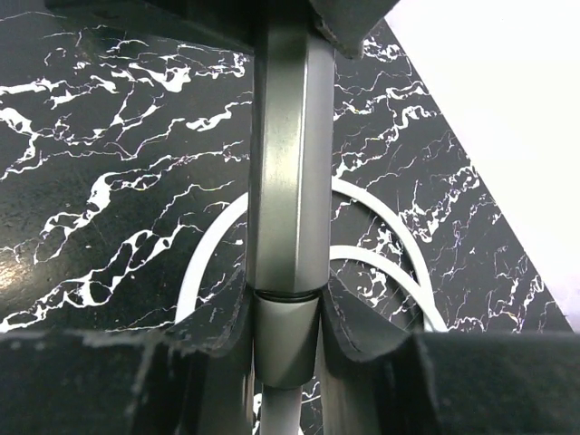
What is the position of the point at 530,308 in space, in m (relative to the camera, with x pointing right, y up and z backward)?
(0.371, -0.136, -0.550)

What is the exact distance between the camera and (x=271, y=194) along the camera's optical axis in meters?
0.10

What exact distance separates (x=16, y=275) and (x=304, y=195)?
24.0 cm

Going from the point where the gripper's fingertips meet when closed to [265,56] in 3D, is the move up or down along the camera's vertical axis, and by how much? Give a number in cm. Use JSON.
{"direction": "up", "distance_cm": 6.6}

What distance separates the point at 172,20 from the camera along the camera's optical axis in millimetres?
80

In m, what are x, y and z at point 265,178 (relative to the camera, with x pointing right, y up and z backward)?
(-0.008, 0.012, -0.101)

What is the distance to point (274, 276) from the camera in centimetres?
10.3

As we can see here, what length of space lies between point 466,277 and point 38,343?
0.53 meters

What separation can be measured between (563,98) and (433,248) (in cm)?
27.0

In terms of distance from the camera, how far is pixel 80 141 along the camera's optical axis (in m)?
0.28

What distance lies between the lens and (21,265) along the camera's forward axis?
0.24 m

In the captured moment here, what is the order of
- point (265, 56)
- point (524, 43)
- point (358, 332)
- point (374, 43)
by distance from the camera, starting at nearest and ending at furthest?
1. point (358, 332)
2. point (265, 56)
3. point (524, 43)
4. point (374, 43)

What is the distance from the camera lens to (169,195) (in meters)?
0.31

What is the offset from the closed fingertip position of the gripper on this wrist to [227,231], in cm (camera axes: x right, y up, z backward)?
(-5.9, 1.0, -17.9)

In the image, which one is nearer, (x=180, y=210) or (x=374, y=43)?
(x=180, y=210)

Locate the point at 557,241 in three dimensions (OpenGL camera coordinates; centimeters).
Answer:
(41.9, -3.2, -55.7)

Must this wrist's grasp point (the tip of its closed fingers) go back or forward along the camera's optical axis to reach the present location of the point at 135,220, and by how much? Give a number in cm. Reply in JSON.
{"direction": "forward", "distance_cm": 14.0}

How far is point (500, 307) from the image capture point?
0.51 m

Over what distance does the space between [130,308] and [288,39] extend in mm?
240

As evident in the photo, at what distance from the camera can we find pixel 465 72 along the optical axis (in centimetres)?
54.4

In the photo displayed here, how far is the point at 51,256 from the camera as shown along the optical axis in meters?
0.25

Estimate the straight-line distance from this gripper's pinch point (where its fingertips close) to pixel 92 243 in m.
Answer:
0.19

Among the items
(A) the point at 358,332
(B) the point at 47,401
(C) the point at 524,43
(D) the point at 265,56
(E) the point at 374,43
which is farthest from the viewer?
(E) the point at 374,43

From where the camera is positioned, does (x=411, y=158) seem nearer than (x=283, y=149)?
No

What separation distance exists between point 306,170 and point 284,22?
42mm

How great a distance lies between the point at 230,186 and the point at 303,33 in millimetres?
255

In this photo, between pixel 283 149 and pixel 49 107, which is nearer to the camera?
pixel 283 149
